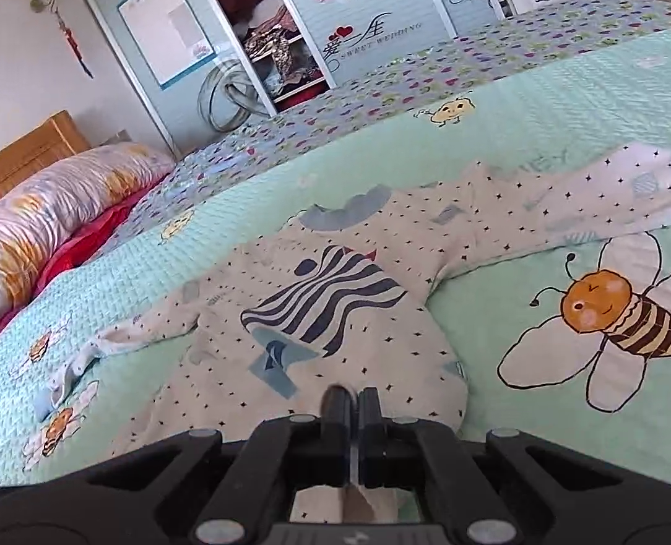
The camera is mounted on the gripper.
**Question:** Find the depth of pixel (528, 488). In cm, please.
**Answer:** Roughly 6.3 cm.

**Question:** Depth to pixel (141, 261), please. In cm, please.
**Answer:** Roughly 84.2 cm.

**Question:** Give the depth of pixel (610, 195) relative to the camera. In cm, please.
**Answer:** Roughly 31.5 cm.

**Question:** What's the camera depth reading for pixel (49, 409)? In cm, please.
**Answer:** Roughly 51.5 cm.

